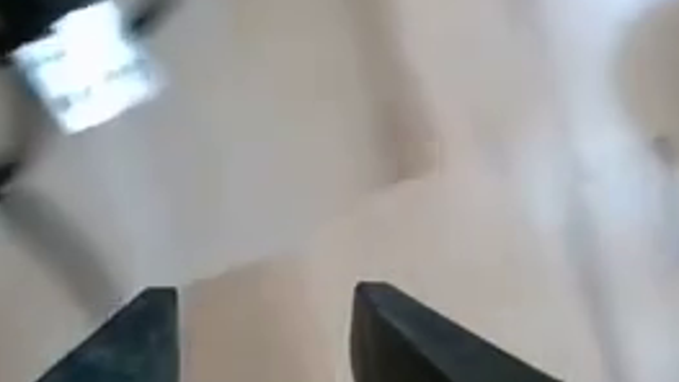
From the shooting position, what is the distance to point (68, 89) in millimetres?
153

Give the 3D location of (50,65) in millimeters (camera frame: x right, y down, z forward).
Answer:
(-54, -24, 151)

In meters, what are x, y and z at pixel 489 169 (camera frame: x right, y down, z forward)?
(0.035, -0.005, 0.214)

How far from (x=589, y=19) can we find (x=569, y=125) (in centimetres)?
3.2

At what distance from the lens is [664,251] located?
0.249 m

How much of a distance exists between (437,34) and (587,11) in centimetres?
5.5

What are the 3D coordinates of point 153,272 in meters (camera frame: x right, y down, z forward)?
(-0.036, 0.016, 0.159)

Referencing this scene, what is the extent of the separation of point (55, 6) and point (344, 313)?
8.8 centimetres

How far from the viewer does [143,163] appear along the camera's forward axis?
16.0cm

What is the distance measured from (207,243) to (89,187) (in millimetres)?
27

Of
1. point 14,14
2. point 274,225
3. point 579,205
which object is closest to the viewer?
point 14,14

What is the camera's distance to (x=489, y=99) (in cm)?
21.6

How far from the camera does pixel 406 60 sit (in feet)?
0.663

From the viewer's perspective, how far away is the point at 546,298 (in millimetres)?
220

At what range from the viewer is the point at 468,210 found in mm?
208

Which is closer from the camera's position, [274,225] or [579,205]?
[274,225]

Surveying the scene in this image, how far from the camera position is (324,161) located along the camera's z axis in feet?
0.609

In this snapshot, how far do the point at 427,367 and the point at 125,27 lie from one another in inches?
4.12

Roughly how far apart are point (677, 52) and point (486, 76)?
0.252 ft

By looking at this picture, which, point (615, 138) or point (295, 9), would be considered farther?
point (615, 138)

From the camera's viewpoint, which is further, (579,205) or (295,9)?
(579,205)

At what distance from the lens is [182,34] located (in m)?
0.168

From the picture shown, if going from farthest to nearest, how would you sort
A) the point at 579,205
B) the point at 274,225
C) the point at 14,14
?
the point at 579,205 > the point at 274,225 > the point at 14,14
